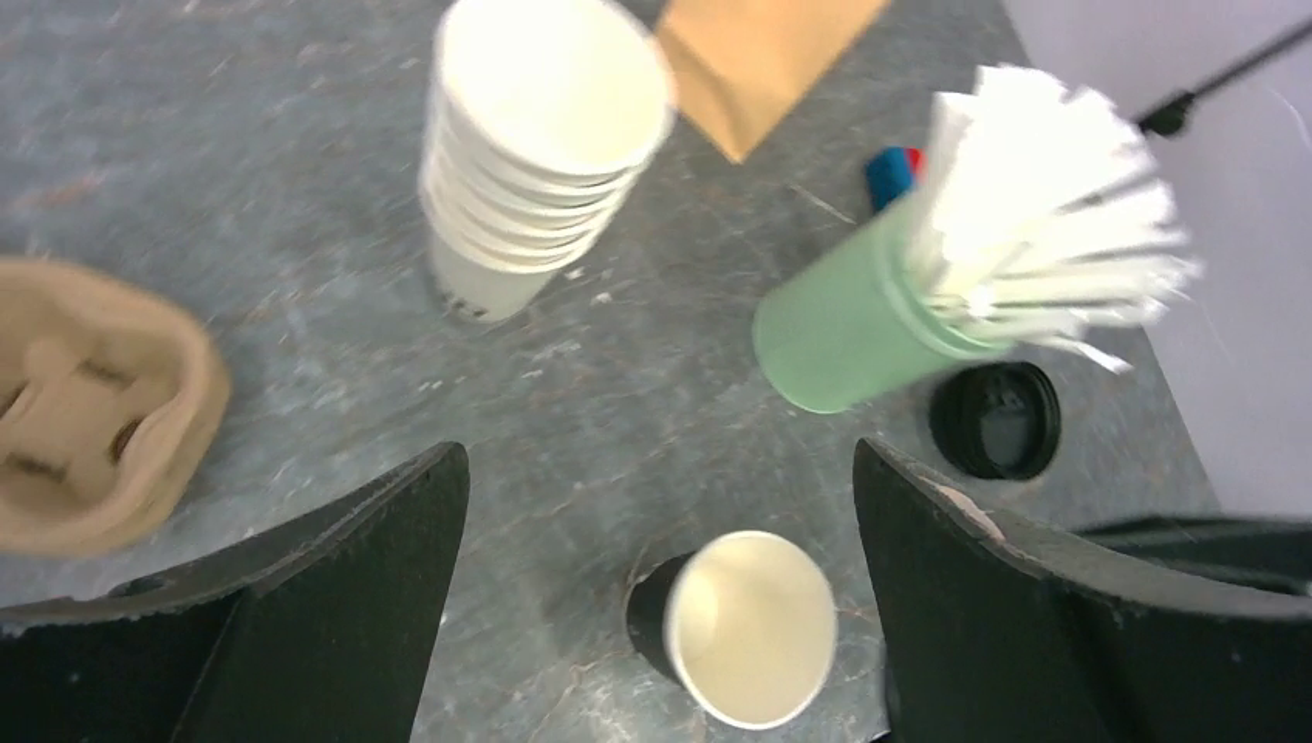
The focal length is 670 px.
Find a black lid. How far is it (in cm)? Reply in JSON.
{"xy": [995, 410], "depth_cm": 50.2}
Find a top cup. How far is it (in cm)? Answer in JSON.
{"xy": [553, 73], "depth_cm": 25.6}
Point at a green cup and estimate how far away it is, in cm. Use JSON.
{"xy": [850, 336], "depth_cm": 40.5}
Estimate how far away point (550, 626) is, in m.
0.382
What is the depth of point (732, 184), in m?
0.527
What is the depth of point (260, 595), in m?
0.072
